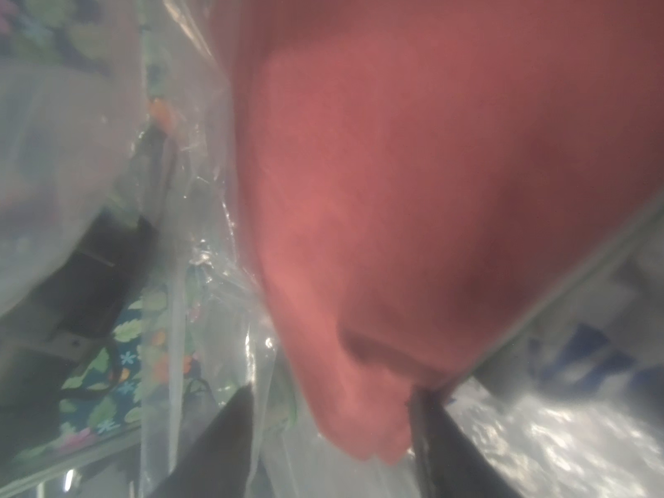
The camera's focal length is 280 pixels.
Of the two, point (235,482) and point (534,476), the farther is point (534,476).
The depth of point (58,414) exceeds that of point (487,105) by 97 mm.
Point (328,142) lies at roughly 84 mm from the camera.
The scene depth at point (361,198) is 85 mm.
The range from the camera to point (607,379) is 86 mm.
